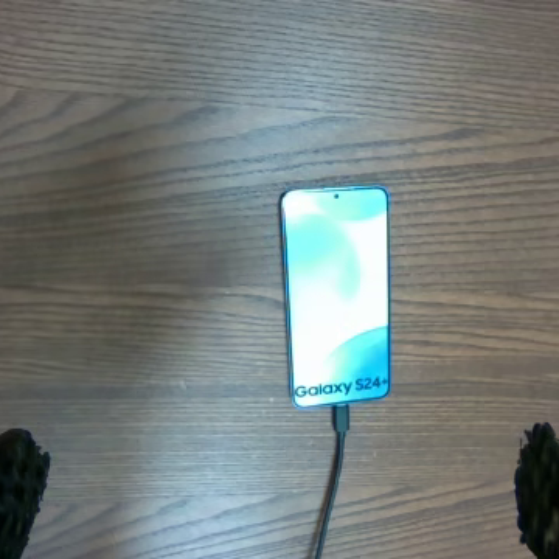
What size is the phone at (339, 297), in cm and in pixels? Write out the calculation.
Physical span ≈ 15.6 cm
Edges: (333, 189), (345, 403)
Span in the image = sqrt((345 - 333)^2 + (403 - 189)^2) = 214 px
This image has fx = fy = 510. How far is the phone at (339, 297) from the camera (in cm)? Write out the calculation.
Distance from the camera = focal length * physical span / span in the image = 510 * 15.6 / 214 = 37.2 cm
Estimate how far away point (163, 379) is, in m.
0.356
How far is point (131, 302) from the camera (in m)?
0.341
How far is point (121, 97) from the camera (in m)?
0.314
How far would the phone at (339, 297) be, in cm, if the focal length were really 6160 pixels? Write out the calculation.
Distance from the camera = focal length * physical span / span in the image = 6160 * 15.6 / 214 = 449.0 cm
